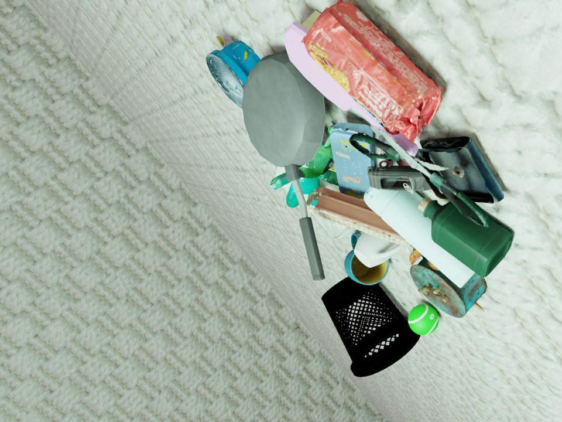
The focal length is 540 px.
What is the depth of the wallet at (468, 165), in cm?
66.8
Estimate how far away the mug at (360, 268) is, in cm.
116.1
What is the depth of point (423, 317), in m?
1.111
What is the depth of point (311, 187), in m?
1.028
